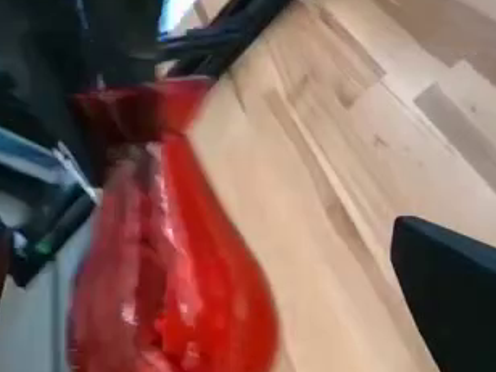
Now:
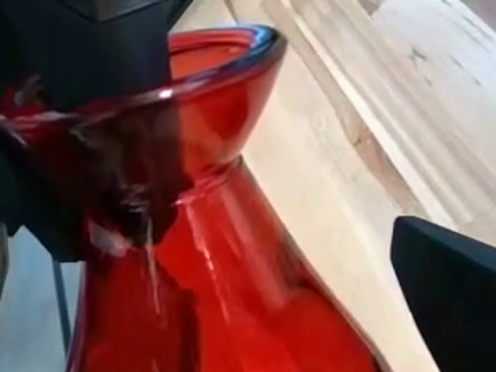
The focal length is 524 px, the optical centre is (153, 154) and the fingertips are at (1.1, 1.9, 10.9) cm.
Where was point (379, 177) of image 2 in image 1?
[344, 238]
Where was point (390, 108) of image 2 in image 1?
[357, 184]
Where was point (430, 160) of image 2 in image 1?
[384, 225]
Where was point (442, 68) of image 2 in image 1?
[397, 152]
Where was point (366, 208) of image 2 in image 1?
[332, 262]
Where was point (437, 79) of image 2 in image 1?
[393, 161]
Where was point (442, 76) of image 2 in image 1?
[397, 159]
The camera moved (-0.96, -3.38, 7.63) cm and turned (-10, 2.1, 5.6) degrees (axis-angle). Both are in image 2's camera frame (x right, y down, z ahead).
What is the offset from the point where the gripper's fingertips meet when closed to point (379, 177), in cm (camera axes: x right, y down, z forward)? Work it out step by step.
In image 1: (344, 238)
Lens distortion: small
Without the rotation = (344, 238) rotated by (10, -2.1, -5.6) degrees = (324, 128)
Disparity in x = 324 - 379 = -55 px
Pixels from centre = 324 - 153 = 171 px
Depth = (focal length · move right - pixels from centre · move ahead) / disparity = (524 · (-0.96) - 171 · 7.63) / (-55) = (-503.04 - 1304.73) / (-55) = -1807.77 / (-55) = 32.9 cm
Right of the camera = (x - centre x) · depth / focal length = (379 - 153) · 32.9 / 524 = 14.2 cm
Down from the camera = (y - centre y) · depth / focal length = (177 - 154) · 32.9 / 524 = 1.4 cm
From the fingertips = (right, down, depth) - fingertips = (14.2, 1.4, 32.9) - (1.1, 1.9, 10.9) = (13.1, -0.5, 22.0) cm
Between the fingers? no
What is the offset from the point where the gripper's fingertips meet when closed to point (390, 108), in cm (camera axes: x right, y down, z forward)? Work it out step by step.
In image 1: (357, 184)
Lens distortion: small
Without the rotation = (357, 184) rotated by (10, -2.1, -5.6) degrees = (334, 73)
Disparity in x = 334 - 390 = -56 px
Pixels from centre = 334 - 153 = 181 px
Depth = (focal length · move right - pixels from centre · move ahead) / disparity = (524 · (-0.96) - 181 · 7.63) / (-56) = (-503.04 - 1381.03) / (-56) = -1884.07 / (-56) = 33.6 cm
Right of the camera = (x - centre x) · depth / focal length = (390 - 153) · 33.6 / 524 = 15.2 cm
Down from the camera = (y - centre y) · depth / focal length = (108 - 154) · 33.6 / 524 = -2.9 cm
From the fingertips = (right, down, depth) - fingertips = (15.2, -2.9, 33.6) - (1.1, 1.9, 10.9) = (14.1, -4.8, 22.7) cm
Between the fingers? no
